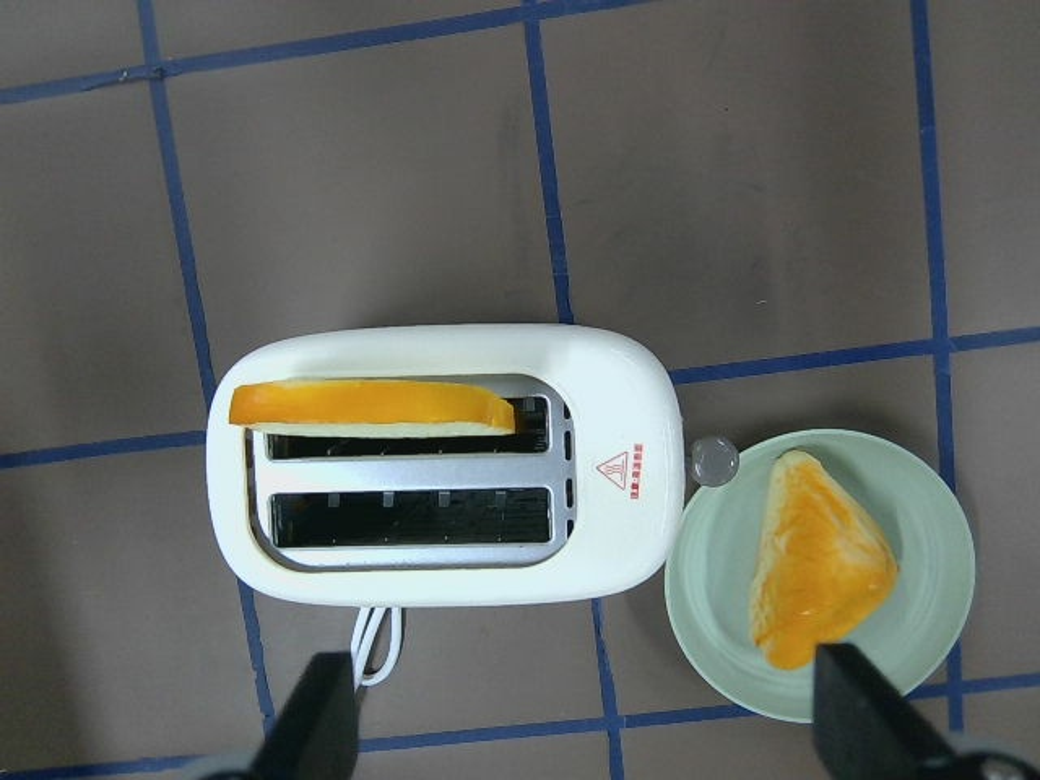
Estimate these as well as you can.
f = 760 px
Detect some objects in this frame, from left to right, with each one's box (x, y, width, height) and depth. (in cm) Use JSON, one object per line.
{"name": "white toaster", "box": [206, 325, 478, 281], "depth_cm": 34.3}
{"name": "bread slice", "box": [229, 380, 286, 59], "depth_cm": 26.4}
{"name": "light green plate", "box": [665, 429, 310, 293], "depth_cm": 51.3}
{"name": "bread slice", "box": [751, 450, 148, 220], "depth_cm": 46.2}

